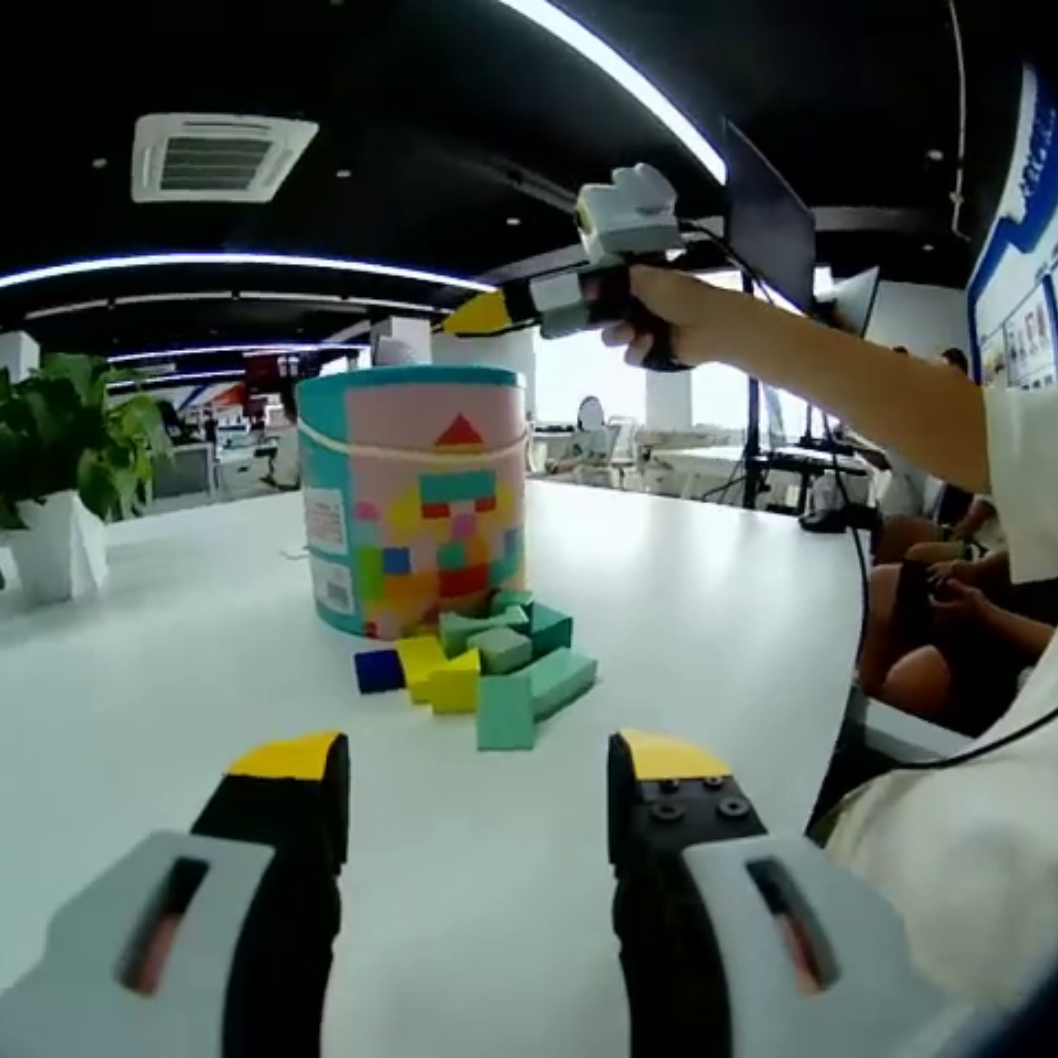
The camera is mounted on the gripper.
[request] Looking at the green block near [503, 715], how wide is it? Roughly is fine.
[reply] 3 cm
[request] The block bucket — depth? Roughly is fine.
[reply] 31 cm
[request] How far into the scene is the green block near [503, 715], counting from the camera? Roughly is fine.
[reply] 23 cm
